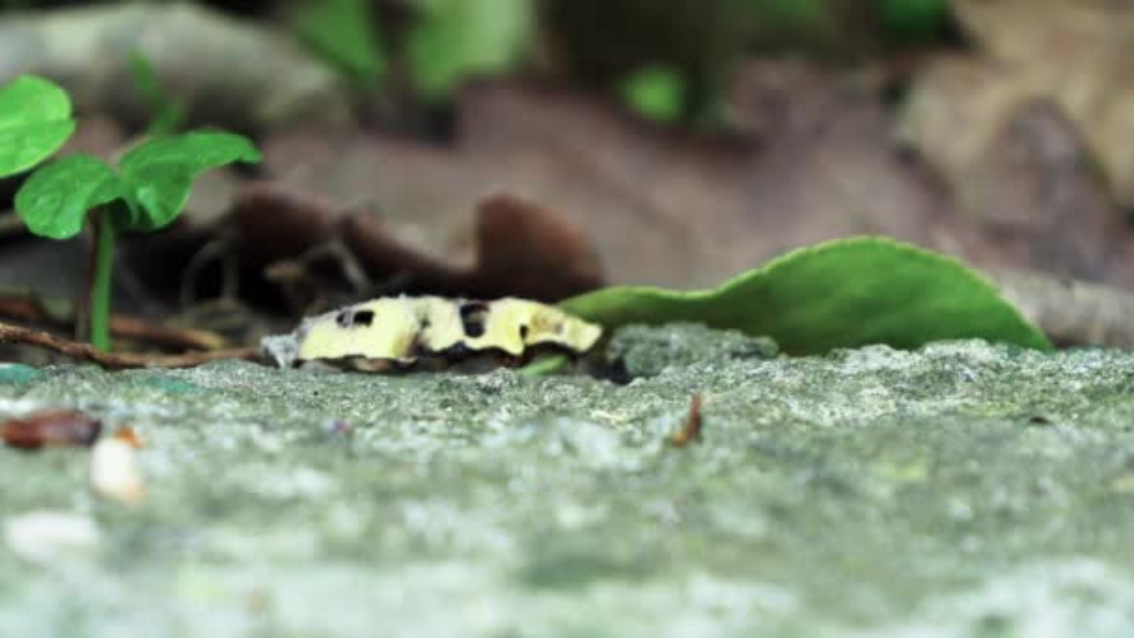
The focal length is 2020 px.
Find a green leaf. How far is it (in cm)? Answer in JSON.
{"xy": [834, 301], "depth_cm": 19.8}
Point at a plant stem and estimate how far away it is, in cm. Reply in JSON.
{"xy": [101, 280], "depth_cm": 20.8}
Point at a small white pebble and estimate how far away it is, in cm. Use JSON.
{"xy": [116, 471], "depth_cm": 14.7}
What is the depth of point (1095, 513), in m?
0.15
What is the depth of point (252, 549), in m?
0.14
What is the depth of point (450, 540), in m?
0.14
